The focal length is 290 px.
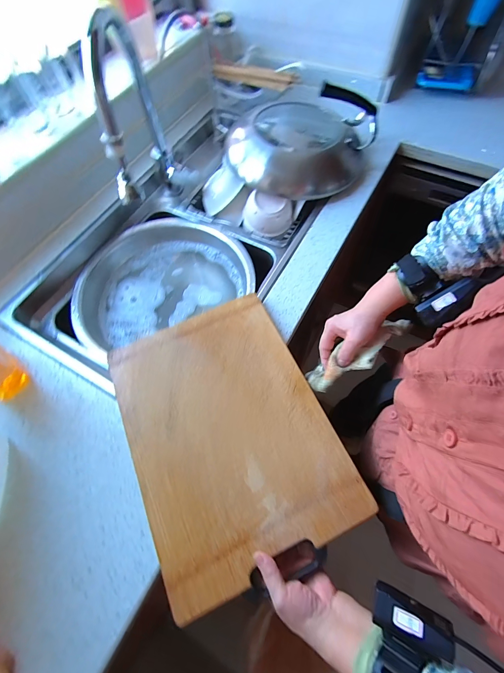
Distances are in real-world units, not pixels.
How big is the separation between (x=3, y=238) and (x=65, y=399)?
1.184 feet

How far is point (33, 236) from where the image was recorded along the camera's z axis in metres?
0.606

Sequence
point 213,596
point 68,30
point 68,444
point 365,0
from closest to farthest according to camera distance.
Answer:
1. point 213,596
2. point 68,444
3. point 365,0
4. point 68,30

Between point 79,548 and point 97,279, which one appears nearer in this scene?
point 79,548

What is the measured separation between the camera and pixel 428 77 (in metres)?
0.751

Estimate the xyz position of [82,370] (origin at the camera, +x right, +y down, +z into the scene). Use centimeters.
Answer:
(-29.6, 6.0, 51.1)

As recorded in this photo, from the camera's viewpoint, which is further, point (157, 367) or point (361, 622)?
point (157, 367)

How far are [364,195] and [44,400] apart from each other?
0.735 meters

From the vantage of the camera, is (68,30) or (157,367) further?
(68,30)

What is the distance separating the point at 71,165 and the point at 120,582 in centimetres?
72.2

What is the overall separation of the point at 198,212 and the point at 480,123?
73.7 centimetres

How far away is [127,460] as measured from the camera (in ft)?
1.435

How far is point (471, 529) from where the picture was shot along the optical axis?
0.185 metres

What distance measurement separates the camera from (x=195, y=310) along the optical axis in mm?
645

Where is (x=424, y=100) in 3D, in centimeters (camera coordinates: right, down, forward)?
(45.5, -62.1, 76.8)

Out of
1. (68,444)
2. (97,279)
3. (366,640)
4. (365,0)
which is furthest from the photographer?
(365,0)

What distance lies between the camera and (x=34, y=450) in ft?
1.459

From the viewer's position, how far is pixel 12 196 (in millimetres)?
564

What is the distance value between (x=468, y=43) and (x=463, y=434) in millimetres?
967

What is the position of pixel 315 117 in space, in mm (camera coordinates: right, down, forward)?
(150, -519, 691)

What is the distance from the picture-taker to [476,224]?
320 mm

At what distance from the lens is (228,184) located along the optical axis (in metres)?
0.659

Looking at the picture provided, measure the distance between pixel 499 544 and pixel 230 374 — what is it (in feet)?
1.125
